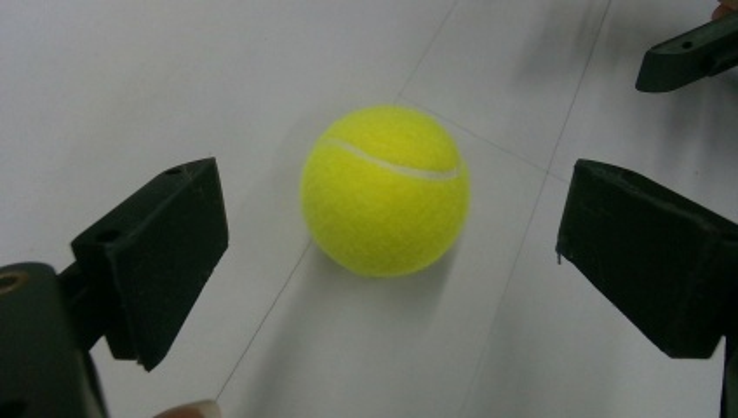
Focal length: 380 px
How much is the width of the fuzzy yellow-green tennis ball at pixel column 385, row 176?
6.0 cm

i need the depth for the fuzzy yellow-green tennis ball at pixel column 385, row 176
12.1 cm

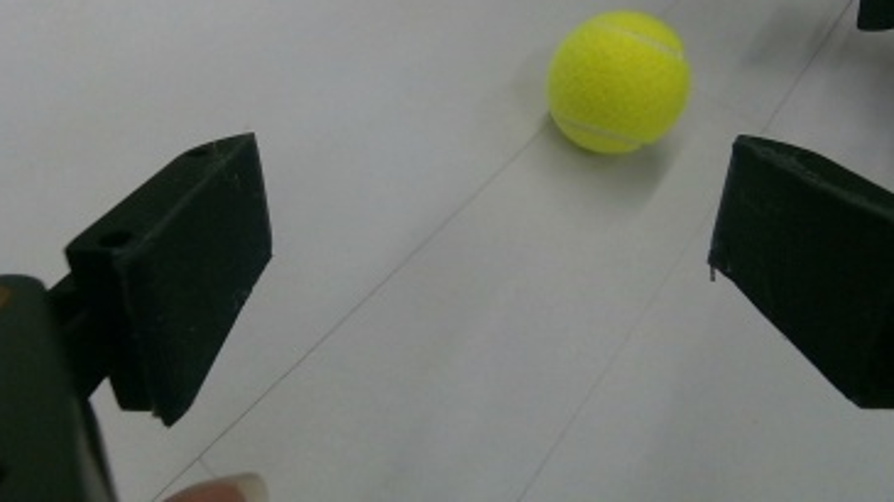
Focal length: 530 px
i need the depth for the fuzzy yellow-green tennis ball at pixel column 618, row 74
22.8 cm

